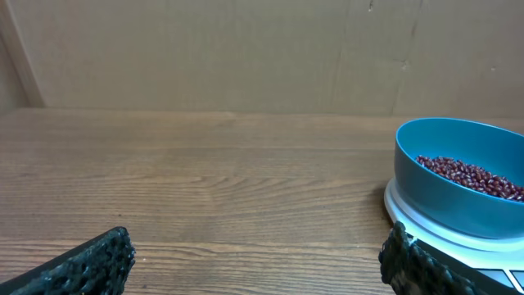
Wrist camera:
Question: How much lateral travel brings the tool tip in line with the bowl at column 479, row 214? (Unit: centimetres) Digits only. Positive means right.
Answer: +19.2

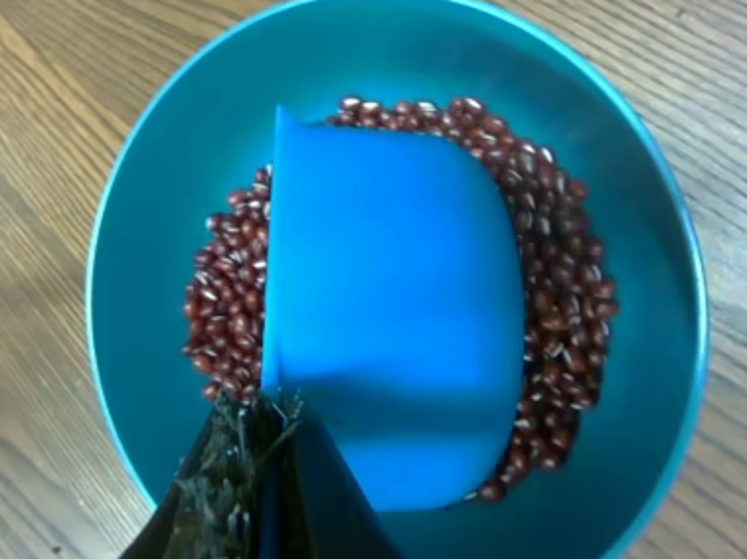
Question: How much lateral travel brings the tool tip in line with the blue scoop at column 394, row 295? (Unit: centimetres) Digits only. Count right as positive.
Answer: +1.9

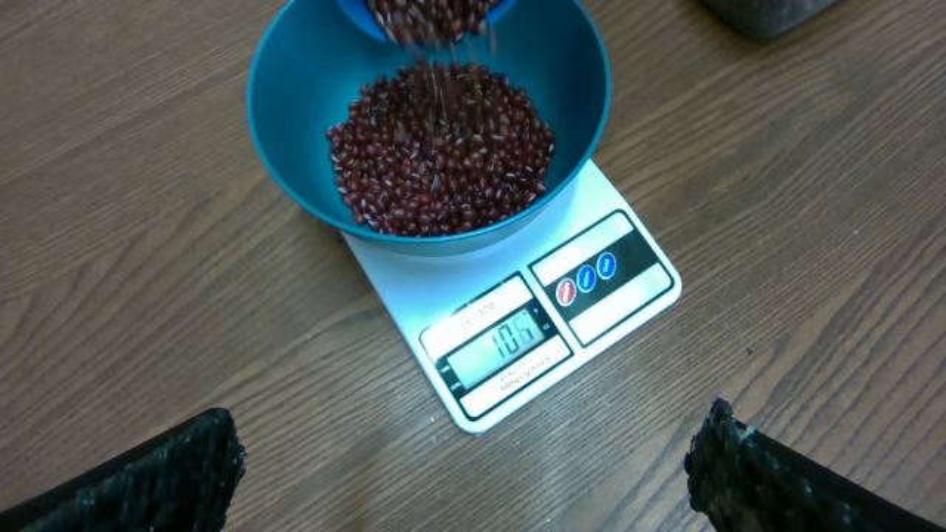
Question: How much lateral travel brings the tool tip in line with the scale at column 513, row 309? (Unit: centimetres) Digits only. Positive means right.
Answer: +2.2

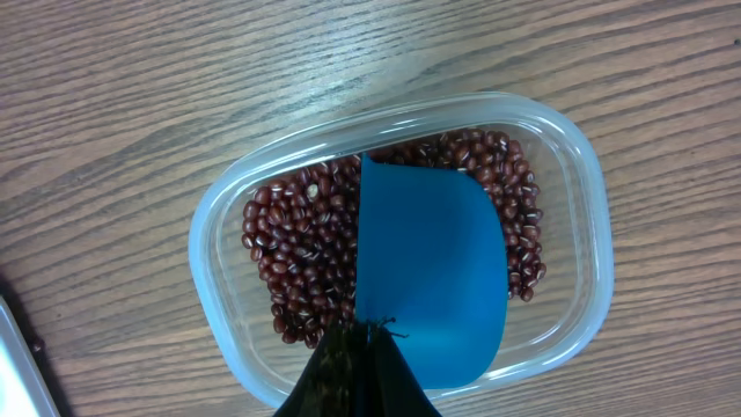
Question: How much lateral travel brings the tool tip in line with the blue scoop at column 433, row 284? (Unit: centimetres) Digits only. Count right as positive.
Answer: +1.9

